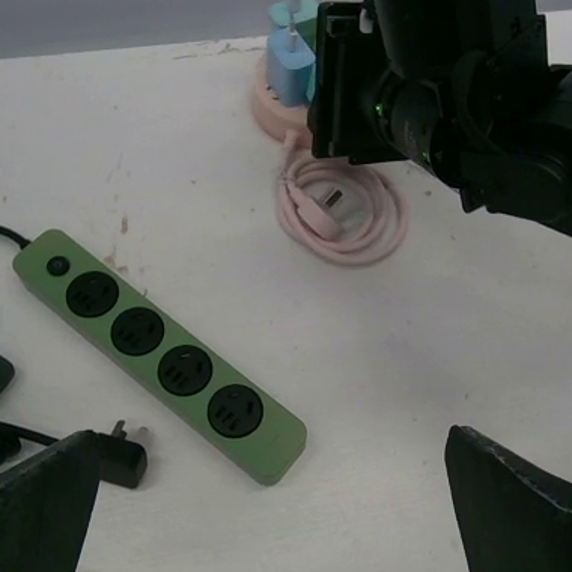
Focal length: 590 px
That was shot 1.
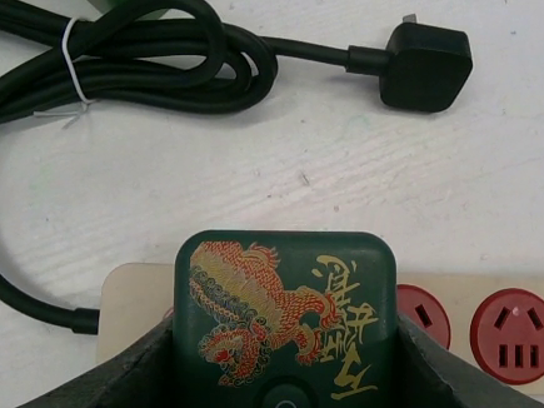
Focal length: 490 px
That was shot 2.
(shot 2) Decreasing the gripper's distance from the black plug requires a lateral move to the right.
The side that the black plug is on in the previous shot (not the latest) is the left.
